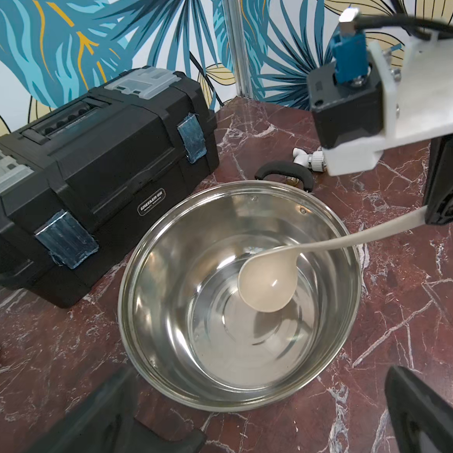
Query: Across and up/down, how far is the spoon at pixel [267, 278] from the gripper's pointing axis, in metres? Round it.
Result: Right 0.01 metres, then down 0.12 metres
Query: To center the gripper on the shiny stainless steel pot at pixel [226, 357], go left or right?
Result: Left
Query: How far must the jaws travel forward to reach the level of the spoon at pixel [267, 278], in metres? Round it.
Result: 0.22 metres
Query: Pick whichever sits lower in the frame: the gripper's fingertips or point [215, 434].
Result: Point [215, 434]
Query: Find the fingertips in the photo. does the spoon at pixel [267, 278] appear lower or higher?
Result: Higher
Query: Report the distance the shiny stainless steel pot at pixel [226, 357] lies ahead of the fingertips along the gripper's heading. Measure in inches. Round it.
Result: 7 inches
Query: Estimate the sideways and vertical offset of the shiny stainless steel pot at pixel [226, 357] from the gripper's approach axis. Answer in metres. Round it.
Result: Left 0.04 metres, then down 0.21 metres
